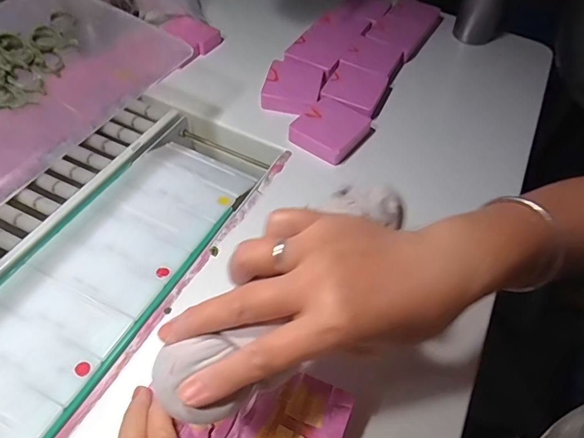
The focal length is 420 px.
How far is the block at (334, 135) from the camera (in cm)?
48.7
